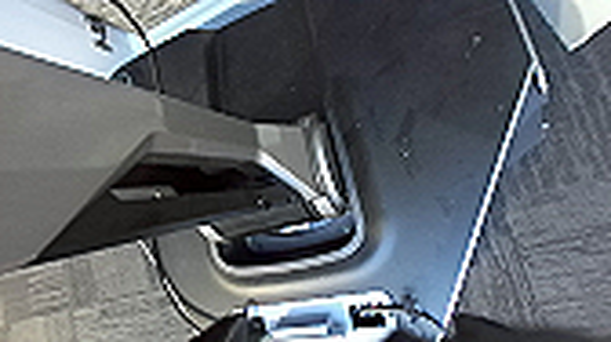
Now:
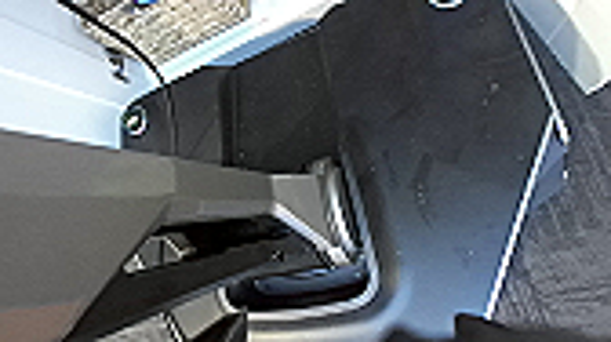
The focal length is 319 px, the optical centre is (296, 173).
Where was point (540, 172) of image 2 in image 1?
[518, 125]
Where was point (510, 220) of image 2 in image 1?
[489, 170]
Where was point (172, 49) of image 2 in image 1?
[155, 16]
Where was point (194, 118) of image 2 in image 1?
[180, 82]
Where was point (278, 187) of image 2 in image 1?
[263, 136]
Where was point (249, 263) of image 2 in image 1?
[235, 205]
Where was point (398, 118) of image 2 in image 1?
[382, 74]
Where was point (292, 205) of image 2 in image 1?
[278, 154]
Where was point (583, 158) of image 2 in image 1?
[565, 115]
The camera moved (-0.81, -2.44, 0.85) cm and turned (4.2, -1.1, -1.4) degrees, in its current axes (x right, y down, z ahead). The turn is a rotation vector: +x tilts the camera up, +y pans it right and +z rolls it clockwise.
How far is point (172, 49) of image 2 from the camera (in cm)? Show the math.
In image 1: (155, 16)
Lens distortion: small
Corrected for the turn = (155, 16) rotated by (-4.2, 1.1, 1.4) degrees = (170, 42)
Shift in y = 42 - 49 = -7 px, too small to triangulate
Depth by eye ≈ 78.6 cm
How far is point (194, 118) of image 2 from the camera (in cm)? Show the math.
In image 1: (180, 82)
Lens distortion: small
Corrected for the turn = (180, 82) rotated by (-4.2, 1.1, 1.4) degrees = (191, 105)
Shift in y = 105 - 118 = -13 px
Pixels from centre = 105 - 173 = -68 px
Depth = (focal length * move down - pixels from centre * move ahead) / shift = (319 * (-2.44) - (-68) * 0.85) / (-13) = (-778.36 - (-57.8)) / (-13) = -720.56 / (-13) = 55.4 cm
